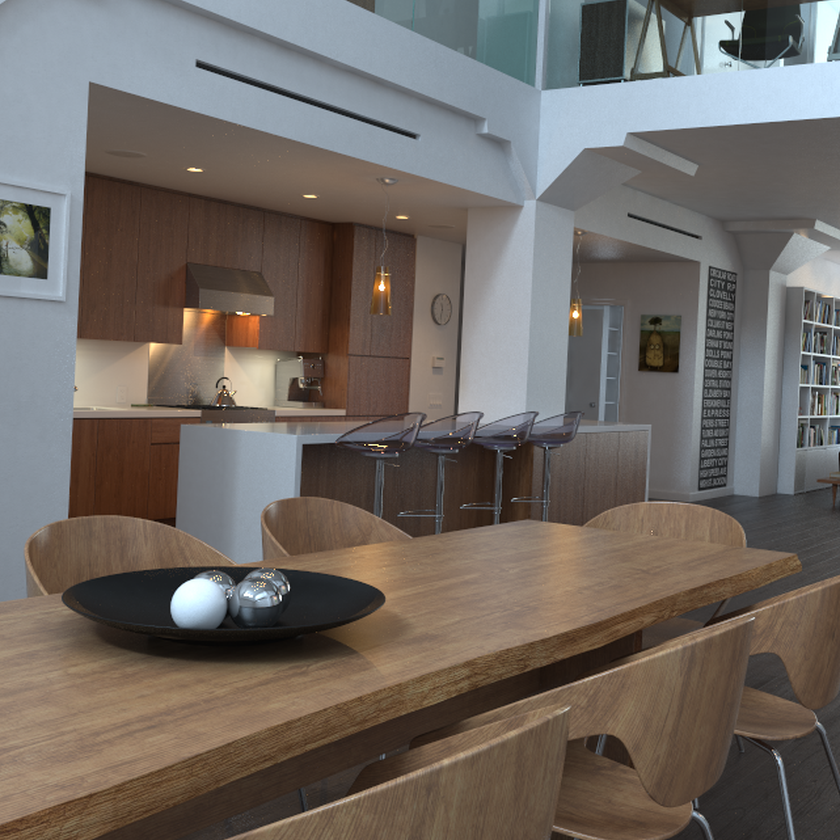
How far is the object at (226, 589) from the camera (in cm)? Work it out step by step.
Opposite edges: (195, 575), (228, 613)
Real span ≈ 9.4 cm
Span in the image = √((228 - 195)² + (613 - 575)²) = 50 px
Focal length ≈ 1160 px
Distance from the camera = focal length · real span / span in the image = 1160 · 9.4 / 50 = 218.1 cm
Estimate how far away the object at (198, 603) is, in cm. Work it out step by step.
Opposite edges: (170, 603), (227, 603)
Real span ≈ 10.3 cm
Span in the image = 227 - 170 = 57 px
Distance from the camera = focal length · real span / span in the image = 1160 · 10.3 / 57 = 209.6 cm
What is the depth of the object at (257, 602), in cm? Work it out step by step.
Opposite edges: (227, 602), (286, 602)
Real span ≈ 10.7 cm
Span in the image = 286 - 227 = 59 px
Distance from the camera = focal length · real span / span in the image = 1160 · 10.7 / 59 = 210.4 cm
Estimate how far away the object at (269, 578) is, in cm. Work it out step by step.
Opposite edges: (242, 584), (290, 585)
Real span ≈ 9.3 cm
Span in the image = √((290 - 242)² + (585 - 584)²) = 48 px
Distance from the camera = focal length · real span / span in the image = 1160 · 9.3 / 48 = 224.8 cm
